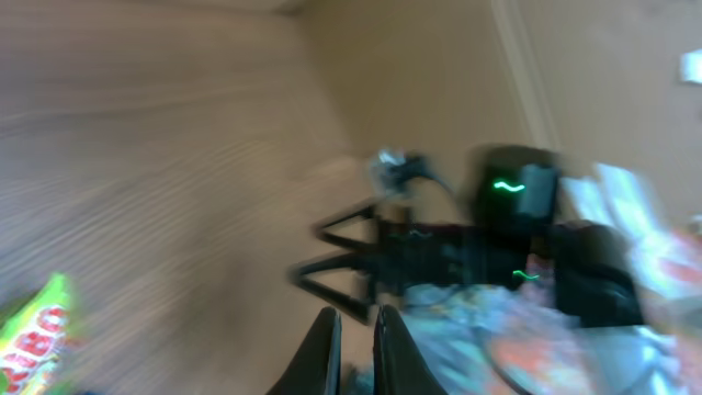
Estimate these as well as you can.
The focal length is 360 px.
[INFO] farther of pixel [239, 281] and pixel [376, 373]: pixel [239, 281]
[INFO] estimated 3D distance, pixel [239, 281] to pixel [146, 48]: 37.4 centimeters
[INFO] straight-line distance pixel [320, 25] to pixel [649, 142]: 80.1 centimeters
